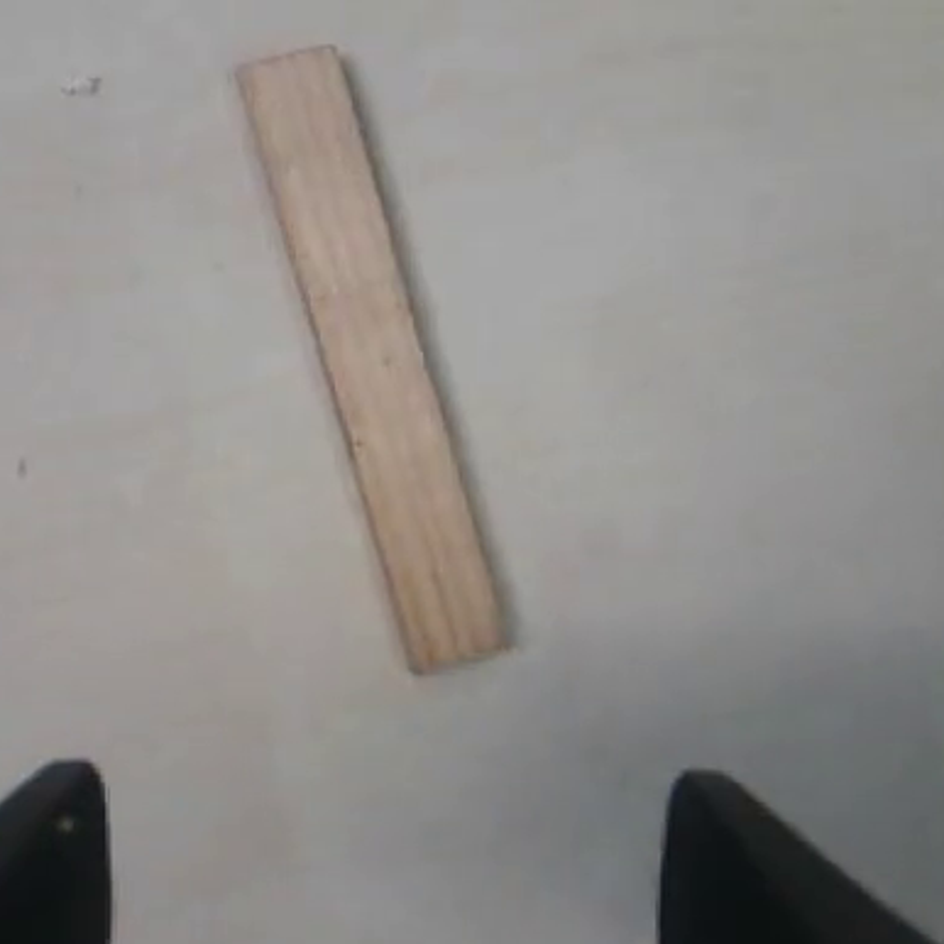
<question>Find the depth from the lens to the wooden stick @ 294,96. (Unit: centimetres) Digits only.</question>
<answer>21.4</answer>
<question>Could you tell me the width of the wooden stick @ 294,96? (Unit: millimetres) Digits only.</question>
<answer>17</answer>
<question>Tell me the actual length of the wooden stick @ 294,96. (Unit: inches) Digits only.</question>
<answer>4.4</answer>
